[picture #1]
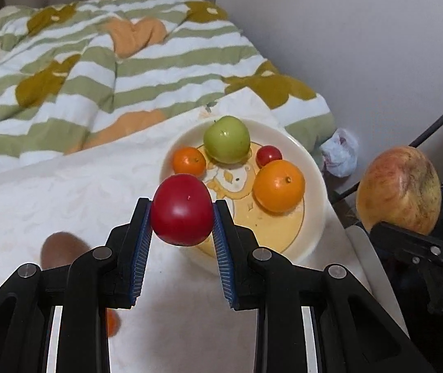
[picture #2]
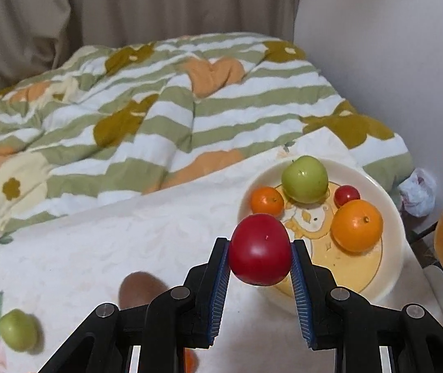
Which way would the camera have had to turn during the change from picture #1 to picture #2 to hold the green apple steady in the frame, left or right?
right
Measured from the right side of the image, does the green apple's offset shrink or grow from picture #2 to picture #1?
grow
